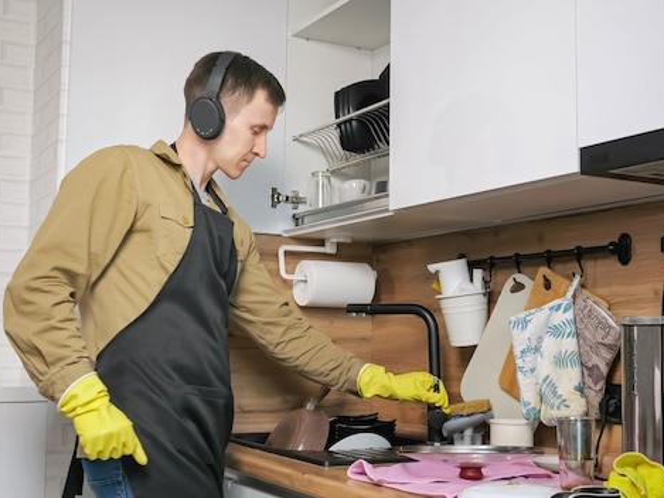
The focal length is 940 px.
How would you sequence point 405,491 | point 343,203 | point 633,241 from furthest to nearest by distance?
1. point 343,203
2. point 633,241
3. point 405,491

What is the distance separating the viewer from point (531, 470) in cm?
180

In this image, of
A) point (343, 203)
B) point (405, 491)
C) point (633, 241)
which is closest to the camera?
point (405, 491)

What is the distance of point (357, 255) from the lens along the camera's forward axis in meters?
2.81

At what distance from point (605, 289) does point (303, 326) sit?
0.74 metres

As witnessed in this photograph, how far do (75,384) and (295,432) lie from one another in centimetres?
70

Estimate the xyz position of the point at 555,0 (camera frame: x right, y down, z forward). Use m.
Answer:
(0.40, -0.44, 1.68)

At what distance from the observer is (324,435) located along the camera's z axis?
2.21m

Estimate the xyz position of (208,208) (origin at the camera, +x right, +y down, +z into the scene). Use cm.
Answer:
(-27, -9, 204)

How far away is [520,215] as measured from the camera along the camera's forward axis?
2207 millimetres

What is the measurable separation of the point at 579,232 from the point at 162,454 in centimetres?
103

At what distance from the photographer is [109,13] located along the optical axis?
2.45 metres

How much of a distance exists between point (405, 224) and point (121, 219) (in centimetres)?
79

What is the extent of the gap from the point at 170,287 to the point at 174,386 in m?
0.20

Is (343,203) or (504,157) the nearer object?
(504,157)

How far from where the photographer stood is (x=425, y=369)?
256 cm

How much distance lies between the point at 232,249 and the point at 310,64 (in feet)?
2.86

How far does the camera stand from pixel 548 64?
169cm

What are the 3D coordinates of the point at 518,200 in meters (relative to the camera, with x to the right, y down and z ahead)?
(0.39, -0.10, 1.96)

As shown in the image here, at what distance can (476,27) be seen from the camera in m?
1.88

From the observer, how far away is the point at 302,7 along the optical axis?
2.75 meters

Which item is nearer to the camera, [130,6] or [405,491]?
[405,491]
